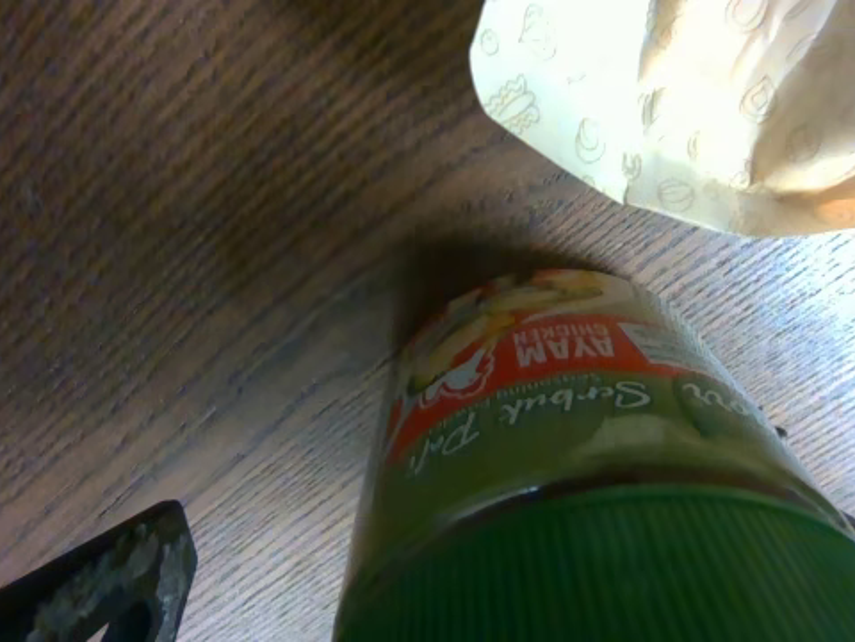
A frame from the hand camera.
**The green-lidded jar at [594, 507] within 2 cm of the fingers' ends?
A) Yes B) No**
B) No

